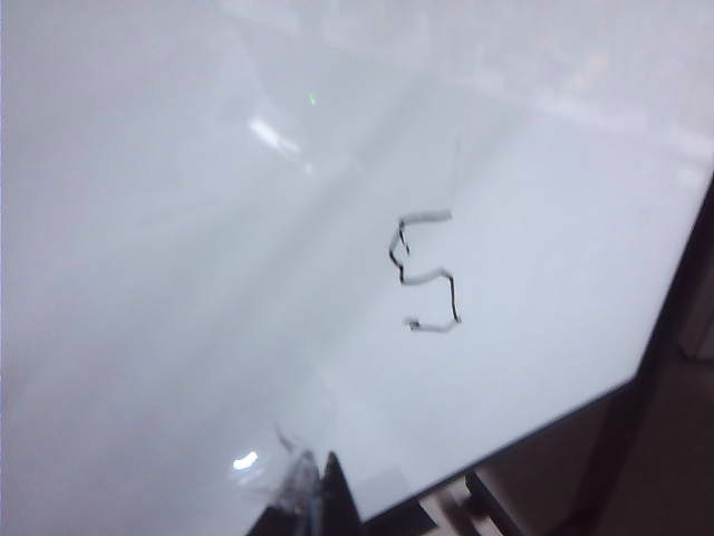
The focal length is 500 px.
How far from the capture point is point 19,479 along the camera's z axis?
273 millimetres

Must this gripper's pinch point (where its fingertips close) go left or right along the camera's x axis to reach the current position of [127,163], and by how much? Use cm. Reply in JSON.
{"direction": "left", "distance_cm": 9.5}

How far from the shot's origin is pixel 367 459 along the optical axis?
429 mm

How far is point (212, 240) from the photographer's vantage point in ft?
0.849

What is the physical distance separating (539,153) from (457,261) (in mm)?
91

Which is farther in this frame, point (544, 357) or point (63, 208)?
point (544, 357)

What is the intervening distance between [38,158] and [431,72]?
189 millimetres

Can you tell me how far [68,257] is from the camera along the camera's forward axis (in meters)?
0.229

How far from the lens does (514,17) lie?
0.918ft

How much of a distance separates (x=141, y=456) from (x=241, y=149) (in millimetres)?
197

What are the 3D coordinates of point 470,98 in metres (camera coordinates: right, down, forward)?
(0.060, -0.098, 0.292)

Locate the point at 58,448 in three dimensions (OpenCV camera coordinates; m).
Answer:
(-0.167, 0.097, 0.276)

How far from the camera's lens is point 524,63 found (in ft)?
0.981

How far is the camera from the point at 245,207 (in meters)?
0.258

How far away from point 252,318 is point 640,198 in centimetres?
33.9

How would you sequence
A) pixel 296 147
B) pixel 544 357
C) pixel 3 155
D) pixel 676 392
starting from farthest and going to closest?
pixel 676 392 > pixel 544 357 > pixel 296 147 > pixel 3 155

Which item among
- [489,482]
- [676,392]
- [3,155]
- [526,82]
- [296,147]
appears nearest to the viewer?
[3,155]

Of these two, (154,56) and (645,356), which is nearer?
(154,56)

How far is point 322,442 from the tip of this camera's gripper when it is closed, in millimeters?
308

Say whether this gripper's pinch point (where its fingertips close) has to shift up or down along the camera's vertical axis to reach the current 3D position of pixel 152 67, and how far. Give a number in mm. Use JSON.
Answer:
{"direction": "up", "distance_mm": 120}

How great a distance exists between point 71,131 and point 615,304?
0.481 meters

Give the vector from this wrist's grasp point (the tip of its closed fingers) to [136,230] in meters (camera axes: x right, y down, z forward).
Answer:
(-0.098, -0.056, 0.143)

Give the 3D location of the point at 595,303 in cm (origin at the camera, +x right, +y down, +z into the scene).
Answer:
(21.7, 3.2, 48.3)

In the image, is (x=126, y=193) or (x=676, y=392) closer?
(x=126, y=193)

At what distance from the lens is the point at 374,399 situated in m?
0.392

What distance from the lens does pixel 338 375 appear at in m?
0.357

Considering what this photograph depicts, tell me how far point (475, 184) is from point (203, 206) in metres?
0.173
